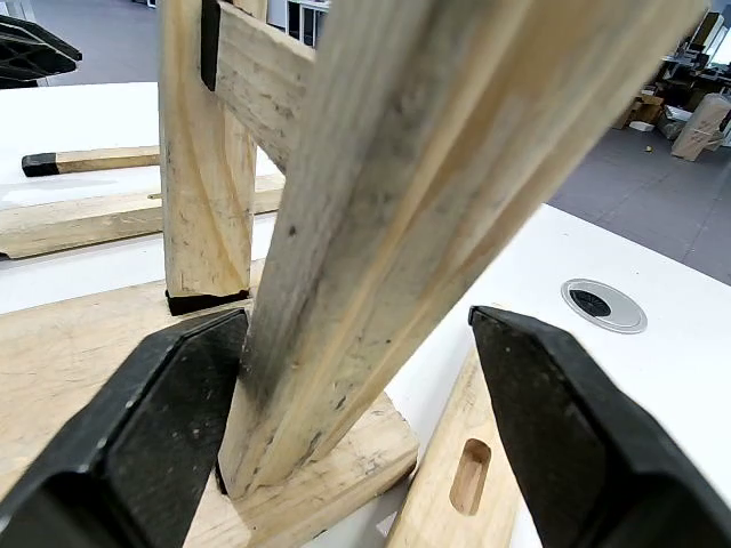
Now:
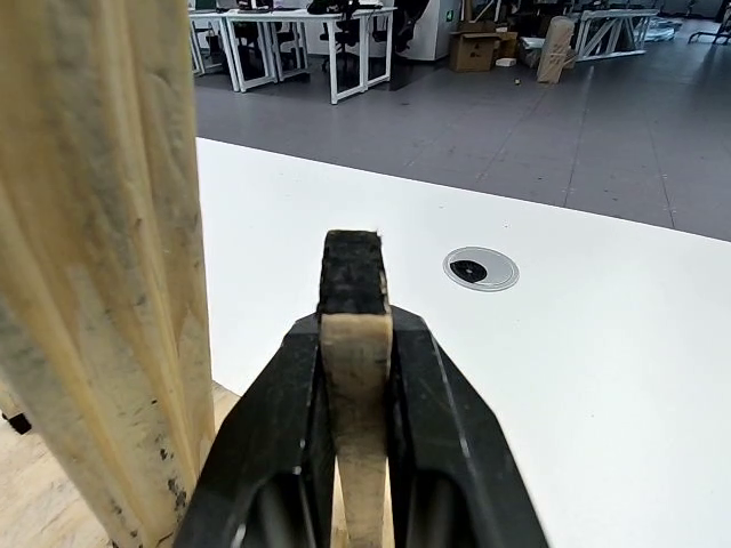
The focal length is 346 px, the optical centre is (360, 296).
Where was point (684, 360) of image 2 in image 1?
out of view
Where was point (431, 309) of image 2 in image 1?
hidden
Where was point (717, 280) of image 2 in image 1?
out of view
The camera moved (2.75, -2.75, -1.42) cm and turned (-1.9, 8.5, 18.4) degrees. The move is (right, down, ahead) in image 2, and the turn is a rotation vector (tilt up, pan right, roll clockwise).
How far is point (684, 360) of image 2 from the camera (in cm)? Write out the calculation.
Same point in image 1: out of view, so can't triangulate
Depth ~ 22.8 cm
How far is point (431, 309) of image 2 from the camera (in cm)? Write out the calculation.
Same point in image 1: hidden, so can't triangulate
Depth ~ 26.7 cm
